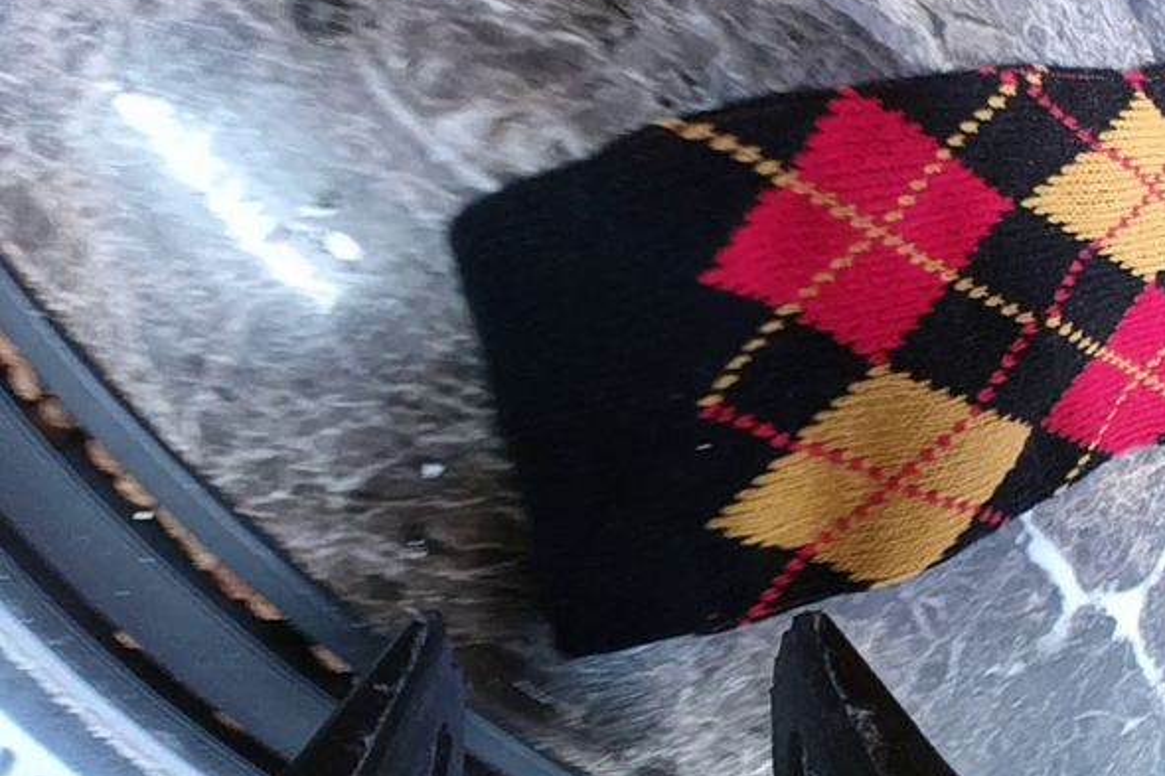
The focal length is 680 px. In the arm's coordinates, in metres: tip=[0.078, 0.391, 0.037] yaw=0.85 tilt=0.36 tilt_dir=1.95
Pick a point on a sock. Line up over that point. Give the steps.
Sock: pixel (810, 334)
Going straight down, the gripper lands at: (598, 571)
Offset right in the picture ~ 0.029 m
Offset up in the picture ~ 0.037 m
Picture right, in the arm's axes = (cos(yaw), sin(yaw)) = (cos(0.85), sin(0.85)) = (0.660, 0.751)
Picture up, in the arm's axes = (-sin(yaw), cos(yaw)) = (-0.751, 0.660)
Move = offset right * picture right + offset up * picture up = 0.029 * (0.660, 0.751) + 0.037 * (-0.751, 0.660) = (-0.009, 0.046) m
Target = tip + move = (0.078, 0.391) + (-0.009, 0.046) = (0.069, 0.437) m
Length of the move = sqrt((-0.009)**2 + 0.046**2) = 0.047 m
Lined up before the move (within 0.02 m)? 0.047 >= 0.02, so no
